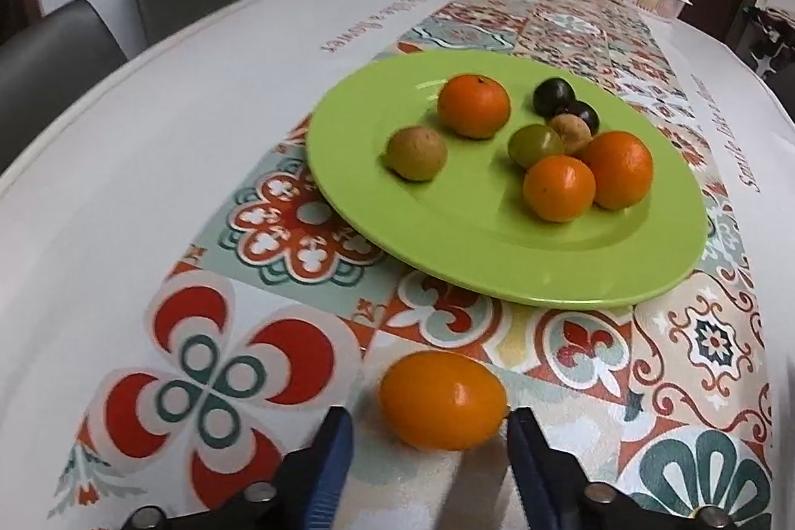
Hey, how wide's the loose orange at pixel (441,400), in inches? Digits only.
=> 1.5
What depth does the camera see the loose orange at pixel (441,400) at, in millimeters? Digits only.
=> 108
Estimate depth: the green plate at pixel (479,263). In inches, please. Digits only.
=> 5.7
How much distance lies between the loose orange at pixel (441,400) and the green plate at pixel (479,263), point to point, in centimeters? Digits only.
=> 5.8
